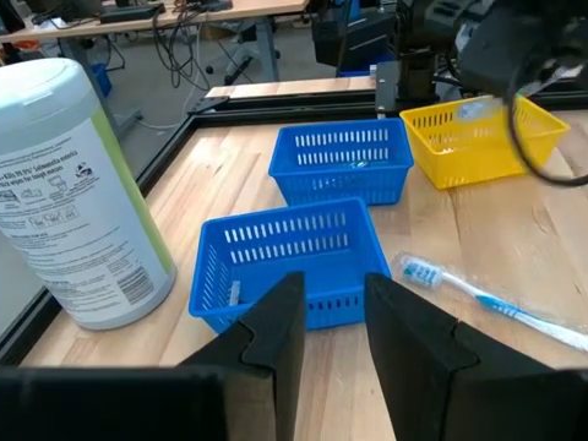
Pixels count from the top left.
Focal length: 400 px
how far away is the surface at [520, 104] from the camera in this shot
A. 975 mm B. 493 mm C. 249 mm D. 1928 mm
B
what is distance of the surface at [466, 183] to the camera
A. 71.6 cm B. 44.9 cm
B
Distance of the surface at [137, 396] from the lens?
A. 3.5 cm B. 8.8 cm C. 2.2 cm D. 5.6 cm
A
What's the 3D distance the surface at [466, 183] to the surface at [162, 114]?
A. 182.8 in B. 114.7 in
B
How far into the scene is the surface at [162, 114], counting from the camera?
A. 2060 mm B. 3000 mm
B
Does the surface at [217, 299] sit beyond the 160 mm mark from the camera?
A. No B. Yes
B
